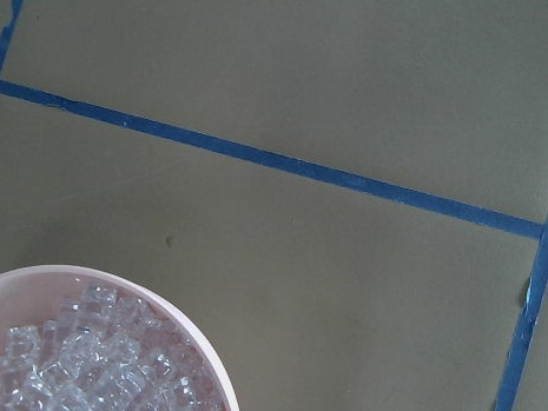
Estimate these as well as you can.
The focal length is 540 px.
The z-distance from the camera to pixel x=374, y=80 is 14 in.
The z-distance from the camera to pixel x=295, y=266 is 14 in.
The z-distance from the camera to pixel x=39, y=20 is 16 in.
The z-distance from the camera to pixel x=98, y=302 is 13 in.
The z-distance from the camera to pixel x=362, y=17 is 15 in.
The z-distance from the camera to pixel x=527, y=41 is 14 in.
